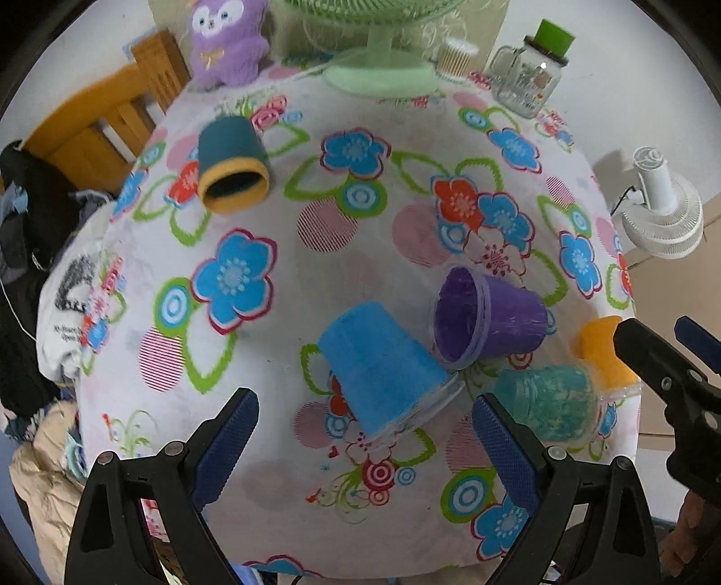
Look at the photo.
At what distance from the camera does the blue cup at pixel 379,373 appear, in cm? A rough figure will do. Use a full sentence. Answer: The blue cup at pixel 379,373 sits 16 centimetres from the camera.
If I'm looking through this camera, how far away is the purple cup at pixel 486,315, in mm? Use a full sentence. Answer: The camera is separated from the purple cup at pixel 486,315 by 153 millimetres.
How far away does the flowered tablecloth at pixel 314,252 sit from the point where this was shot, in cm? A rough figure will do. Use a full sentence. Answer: The flowered tablecloth at pixel 314,252 sits 23 centimetres from the camera.
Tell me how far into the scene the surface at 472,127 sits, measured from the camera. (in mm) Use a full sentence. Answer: The depth of the surface at 472,127 is 285 millimetres.
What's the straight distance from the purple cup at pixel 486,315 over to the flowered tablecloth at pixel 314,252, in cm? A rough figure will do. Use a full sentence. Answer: A straight line from the purple cup at pixel 486,315 to the flowered tablecloth at pixel 314,252 would be 15 centimetres long.
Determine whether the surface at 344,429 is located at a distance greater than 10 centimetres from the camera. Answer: Yes
